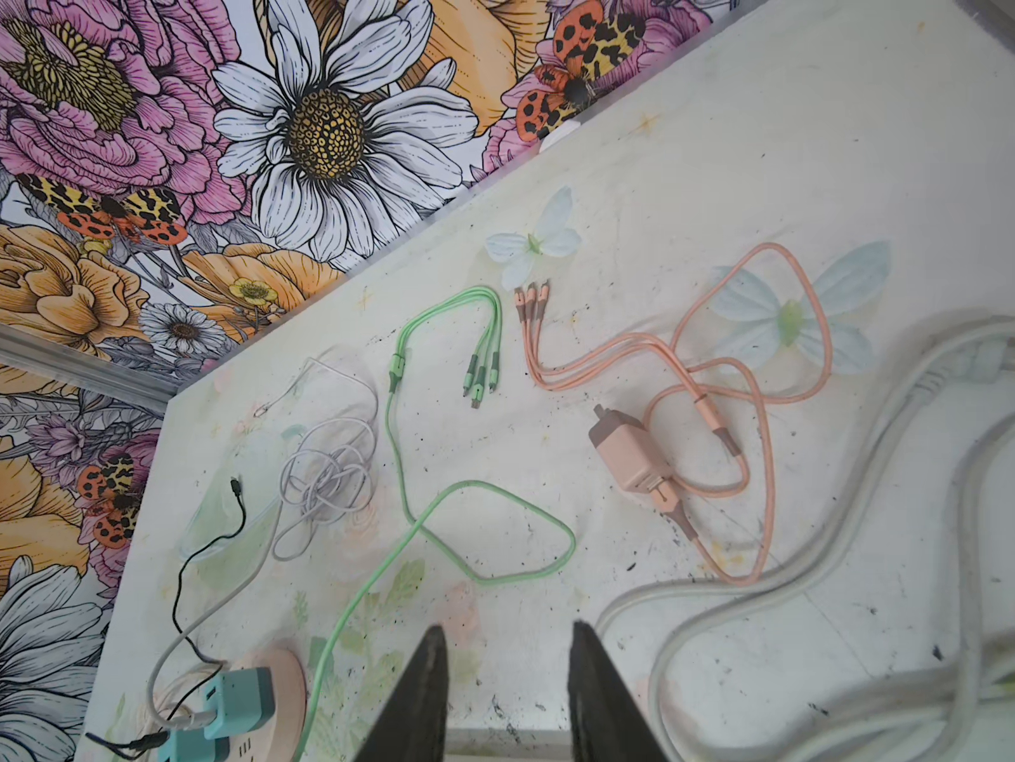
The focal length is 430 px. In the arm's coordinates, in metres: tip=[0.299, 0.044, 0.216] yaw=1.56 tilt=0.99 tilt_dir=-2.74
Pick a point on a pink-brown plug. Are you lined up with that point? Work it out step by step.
Pink-brown plug: at (631, 460)
Where the gripper would land if lowered vertically: (690, 616)
Gap right in the picture: about -0.015 m
Gap up in the picture: about 0.084 m
Picture right, in the arm's axes = (cos(yaw), sin(yaw)) = (cos(1.56), sin(1.56)) = (0.011, 1.000)
Picture up, in the arm's axes = (-sin(yaw), cos(yaw)) = (-1.000, 0.011)
Move = gap right * picture right + gap up * picture up = -0.015 * (0.011, 1.000) + 0.084 * (-1.000, 0.011) = (-0.084, -0.014) m
New position = tip + move = (0.299, 0.044) + (-0.084, -0.014) = (0.215, 0.030) m
Length of the move = sqrt((-0.084)^2 + (-0.014)^2) = 0.085 m
Lined up (within 0.02 m)? 0.085 >= 0.02, so no
